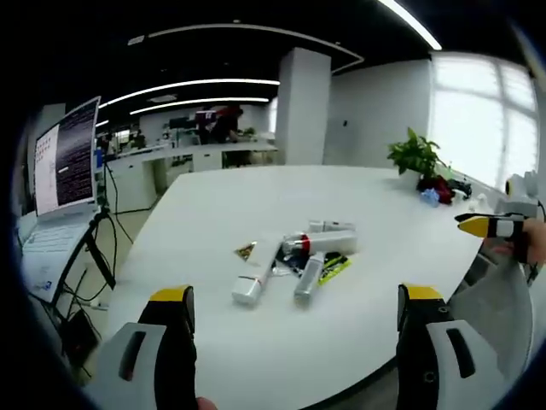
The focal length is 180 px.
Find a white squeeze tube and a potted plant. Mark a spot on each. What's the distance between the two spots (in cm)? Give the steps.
White squeeze tube: at (247, 290), depth: about 24.8 cm
Potted plant: at (414, 155), depth: about 86.2 cm
Difference across the image: about 91.6 cm
Depth difference = 86.2 - 24.8 = 61.4 cm
Distance = sqrt(difference across the image^2 + depth difference^2) = sqrt(91.6^2 + 61.4^2) = 110.3 cm
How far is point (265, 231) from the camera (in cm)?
45.6
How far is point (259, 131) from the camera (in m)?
5.44
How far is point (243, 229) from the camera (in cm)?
45.3
